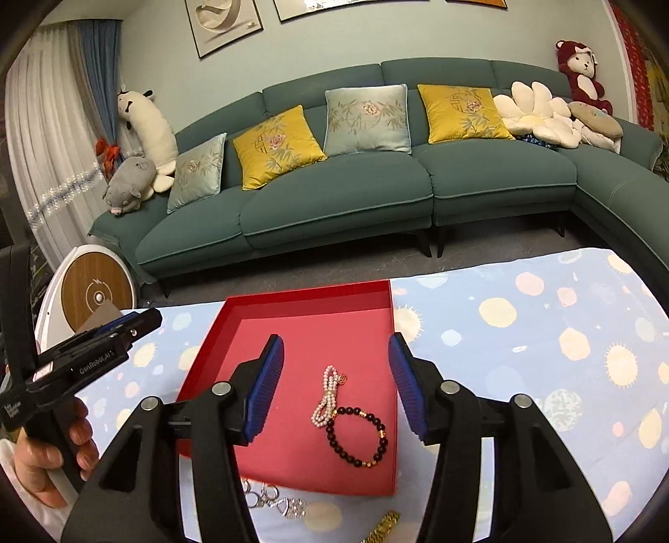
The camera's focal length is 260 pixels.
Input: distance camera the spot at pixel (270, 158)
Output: I'd estimate 43.3 in.
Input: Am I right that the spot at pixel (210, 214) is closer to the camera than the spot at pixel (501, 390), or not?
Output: nope
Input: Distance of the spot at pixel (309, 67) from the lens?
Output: Roughly 45.4 in from the viewpoint.
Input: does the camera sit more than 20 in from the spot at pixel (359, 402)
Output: nope
